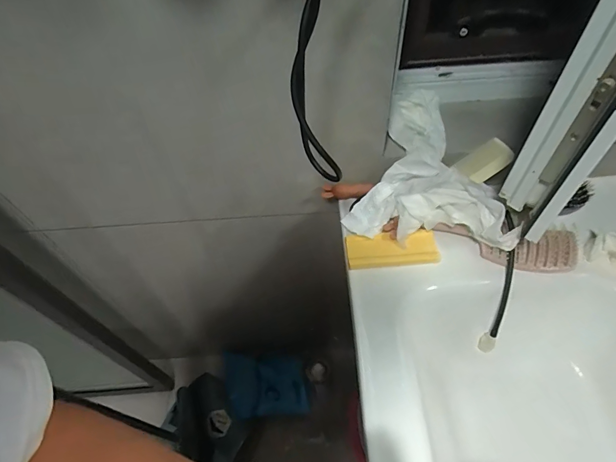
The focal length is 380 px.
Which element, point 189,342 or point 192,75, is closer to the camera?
point 192,75

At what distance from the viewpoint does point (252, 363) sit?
45.14 inches

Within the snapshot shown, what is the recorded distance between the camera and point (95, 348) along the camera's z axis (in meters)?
0.894

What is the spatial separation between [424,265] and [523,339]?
18.1cm

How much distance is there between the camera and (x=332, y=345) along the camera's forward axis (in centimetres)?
128.8

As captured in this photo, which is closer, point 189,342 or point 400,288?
point 400,288

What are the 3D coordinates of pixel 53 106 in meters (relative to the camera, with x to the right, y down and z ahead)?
(-0.328, -0.160, 0.483)

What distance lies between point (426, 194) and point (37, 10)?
0.493 metres

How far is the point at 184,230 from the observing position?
0.731 meters

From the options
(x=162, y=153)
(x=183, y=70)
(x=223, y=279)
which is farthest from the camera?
(x=223, y=279)

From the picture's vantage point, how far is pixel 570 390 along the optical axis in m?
0.517

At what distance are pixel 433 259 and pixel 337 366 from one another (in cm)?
89.9

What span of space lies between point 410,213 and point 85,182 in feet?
1.704

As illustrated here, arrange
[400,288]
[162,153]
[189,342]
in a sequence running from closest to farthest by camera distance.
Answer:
[400,288], [162,153], [189,342]

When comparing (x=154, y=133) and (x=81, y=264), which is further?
(x=81, y=264)

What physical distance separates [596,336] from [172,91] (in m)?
0.655

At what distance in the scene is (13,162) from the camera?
1.858 feet

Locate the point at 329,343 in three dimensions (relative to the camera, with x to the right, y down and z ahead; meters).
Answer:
(0.073, 0.386, 1.284)

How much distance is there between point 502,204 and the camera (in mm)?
476

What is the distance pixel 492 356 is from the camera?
1.828 feet

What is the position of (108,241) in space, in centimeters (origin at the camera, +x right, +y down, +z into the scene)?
(-39.7, 2.1, 74.6)

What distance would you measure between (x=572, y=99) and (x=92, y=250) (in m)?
0.829

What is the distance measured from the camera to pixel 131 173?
0.614m
